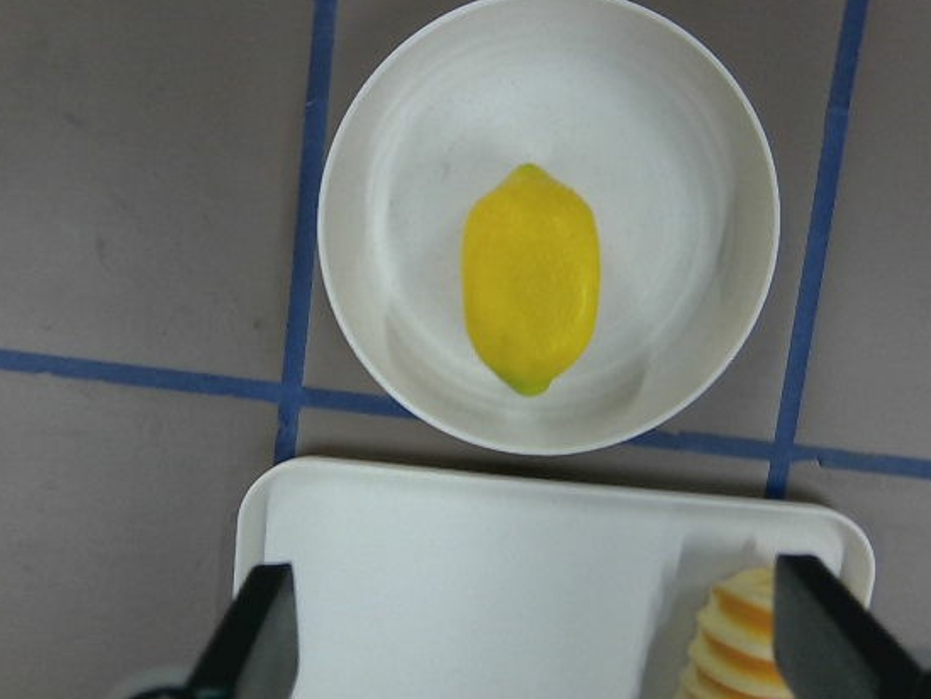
Prompt: Estimate the distance between the fingertips and the lemon at (529, 250). Answer in m.
Response: 0.167

